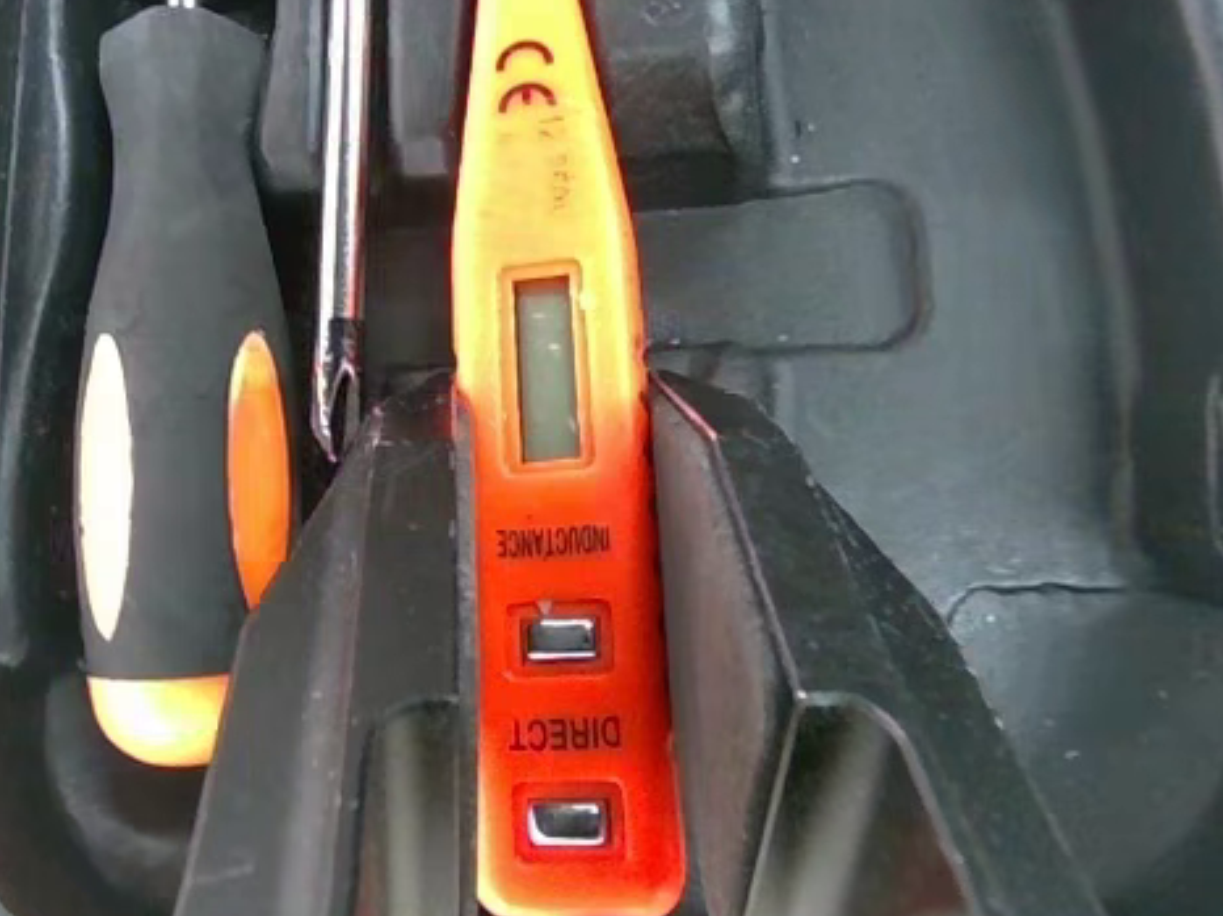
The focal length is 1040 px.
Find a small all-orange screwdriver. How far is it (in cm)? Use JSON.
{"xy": [536, 248], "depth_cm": 9.5}
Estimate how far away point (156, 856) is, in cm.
10.7
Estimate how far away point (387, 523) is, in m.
0.075
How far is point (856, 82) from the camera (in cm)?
11.6
